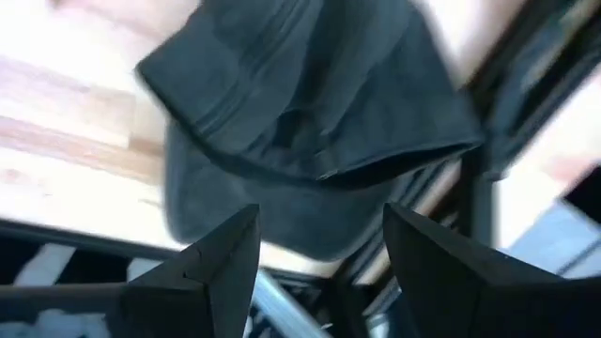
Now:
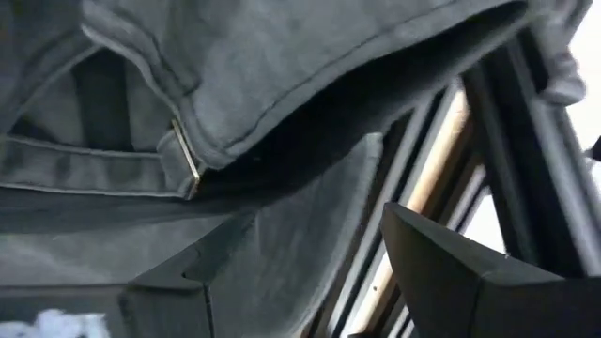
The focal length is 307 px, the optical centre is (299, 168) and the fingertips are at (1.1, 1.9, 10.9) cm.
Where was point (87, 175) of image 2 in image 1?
[271, 159]
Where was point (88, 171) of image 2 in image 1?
[272, 157]
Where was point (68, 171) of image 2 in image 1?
[264, 155]
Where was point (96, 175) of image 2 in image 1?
[274, 160]
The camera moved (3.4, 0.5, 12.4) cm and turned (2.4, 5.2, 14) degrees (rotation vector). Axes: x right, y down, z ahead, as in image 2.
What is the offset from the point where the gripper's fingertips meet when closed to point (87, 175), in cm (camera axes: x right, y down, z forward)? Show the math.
Match in image 1: (271, 159)
Lens distortion: small
Corrected for the turn = (271, 159) rotated by (-2.4, -5.2, -14) degrees = (243, 182)
Shift in x = 243 - 87 = 156 px
Pixels from centre = 243 - 299 = -56 px
Depth = (focal length * move right - pixels from centre * move ahead) / shift = (307 * 3.4 - (-56) * 12.4) / 156 = (1043.8 - (-694.4)) / 156 = 1738.2 / 156 = 11.1 cm
Right of the camera = (x - centre x) * depth / focal length = (87 - 299) * 11.1 / 307 = -7.7 cm
Down from the camera = (y - centre y) * depth / focal length = (175 - 168) * 11.1 / 307 = 0.3 cm
From the fingertips = (right, down, depth) - fingertips = (-7.7, 0.3, 11.1) - (1.1, 1.9, 10.9) = (-8.8, -1.6, 0.2) cm
Between the fingers? no
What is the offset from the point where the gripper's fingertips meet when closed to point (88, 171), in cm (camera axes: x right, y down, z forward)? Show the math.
Match in image 1: (272, 157)
Lens distortion: small
Corrected for the turn = (272, 157) rotated by (-2.4, -5.2, -14) degrees = (244, 180)
Shift in x = 244 - 88 = 156 px
Pixels from centre = 244 - 299 = -55 px
Depth = (focal length * move right - pixels from centre * move ahead) / shift = (307 * 3.4 - (-55) * 12.4) / 156 = (1043.8 - (-682)) / 156 = 1725.8 / 156 = 11.1 cm
Right of the camera = (x - centre x) * depth / focal length = (88 - 299) * 11.1 / 307 = -7.6 cm
Down from the camera = (y - centre y) * depth / focal length = (171 - 168) * 11.1 / 307 = 0.1 cm
From the fingertips = (right, down, depth) - fingertips = (-7.6, 0.1, 11.1) - (1.1, 1.9, 10.9) = (-8.7, -1.8, 0.2) cm
Between the fingers? no
